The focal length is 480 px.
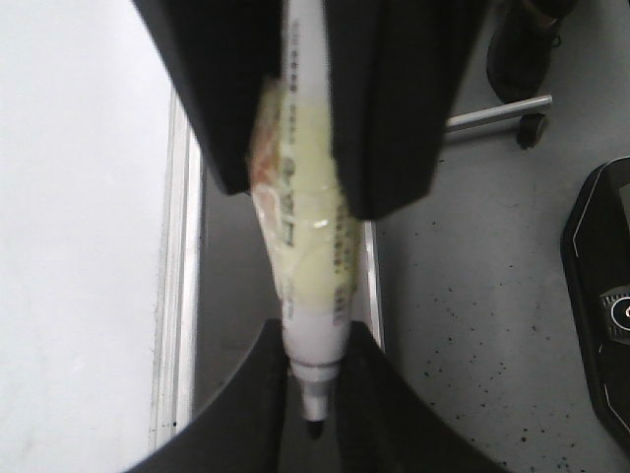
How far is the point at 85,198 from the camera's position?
0.790ft

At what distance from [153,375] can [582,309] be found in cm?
84.0

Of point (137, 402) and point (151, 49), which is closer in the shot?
point (137, 402)

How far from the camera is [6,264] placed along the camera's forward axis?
0.22 meters

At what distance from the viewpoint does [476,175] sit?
3.514 ft

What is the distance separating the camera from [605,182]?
0.84m

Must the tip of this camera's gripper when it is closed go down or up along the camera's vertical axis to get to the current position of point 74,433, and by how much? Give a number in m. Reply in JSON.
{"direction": "down", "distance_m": 0.060}

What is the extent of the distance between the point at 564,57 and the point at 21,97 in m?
1.10

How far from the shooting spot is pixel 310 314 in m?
0.10

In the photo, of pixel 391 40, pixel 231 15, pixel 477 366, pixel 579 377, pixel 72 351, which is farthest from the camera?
pixel 477 366

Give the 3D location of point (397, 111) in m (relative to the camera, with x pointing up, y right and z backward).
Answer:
(0.016, 0.013, -0.076)

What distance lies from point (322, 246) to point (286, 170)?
0.02 meters

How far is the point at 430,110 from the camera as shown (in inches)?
3.27

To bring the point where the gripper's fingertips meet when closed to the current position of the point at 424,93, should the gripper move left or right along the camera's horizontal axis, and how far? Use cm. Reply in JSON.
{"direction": "right", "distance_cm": 1.8}

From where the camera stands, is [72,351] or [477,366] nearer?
[72,351]

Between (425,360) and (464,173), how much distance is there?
0.41m

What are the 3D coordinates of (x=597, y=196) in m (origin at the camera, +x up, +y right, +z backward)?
(0.035, 0.489, -0.851)

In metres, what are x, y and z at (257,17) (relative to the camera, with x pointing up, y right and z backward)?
(0.040, -0.012, -0.099)

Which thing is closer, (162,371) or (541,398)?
(162,371)

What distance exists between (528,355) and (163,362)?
0.87 meters

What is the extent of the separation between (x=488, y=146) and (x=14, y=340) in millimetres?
1027

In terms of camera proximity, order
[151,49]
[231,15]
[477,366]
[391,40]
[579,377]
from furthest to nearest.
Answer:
[477,366] → [579,377] → [151,49] → [231,15] → [391,40]

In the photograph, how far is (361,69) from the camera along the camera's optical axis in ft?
0.23

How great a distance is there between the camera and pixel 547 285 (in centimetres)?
95.2

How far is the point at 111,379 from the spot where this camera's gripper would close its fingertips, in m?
0.15

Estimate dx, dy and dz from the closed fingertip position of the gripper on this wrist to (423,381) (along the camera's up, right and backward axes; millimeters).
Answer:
(-307, 224, -890)

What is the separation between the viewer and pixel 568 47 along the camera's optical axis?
105.7cm
